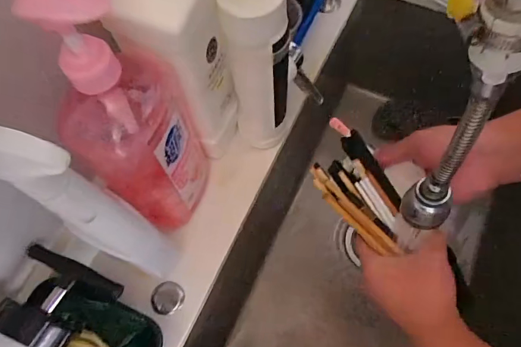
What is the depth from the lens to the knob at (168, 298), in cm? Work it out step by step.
Opposite edges: (167, 280), (167, 316)
True size across the view: about 3.9 cm
Size in the image = 316 - 280 = 36 px
Focal length: about 370 px
Depth = focal length * true size / size in the image = 370 * 3.9 / 36 = 40.1 cm
